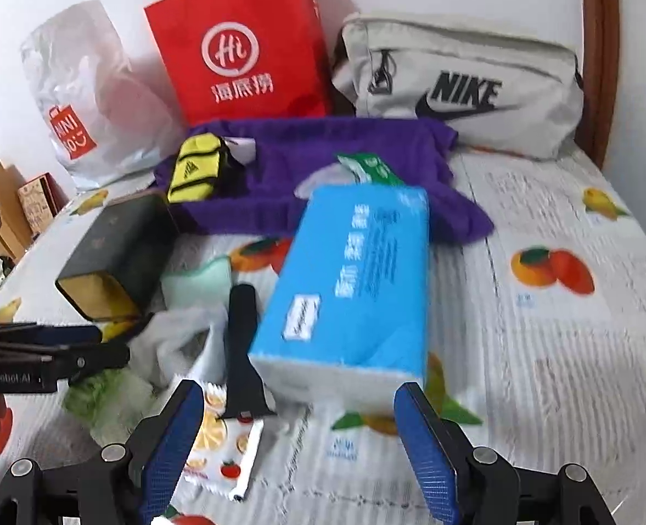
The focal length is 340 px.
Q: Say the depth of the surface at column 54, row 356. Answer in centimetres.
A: Around 14.5cm
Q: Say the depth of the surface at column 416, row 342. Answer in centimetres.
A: Around 15.3cm
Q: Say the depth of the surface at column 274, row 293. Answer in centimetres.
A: Around 18.8cm
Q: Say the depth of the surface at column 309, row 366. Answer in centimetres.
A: Around 15.5cm
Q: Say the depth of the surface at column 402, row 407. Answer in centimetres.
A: Around 10.5cm
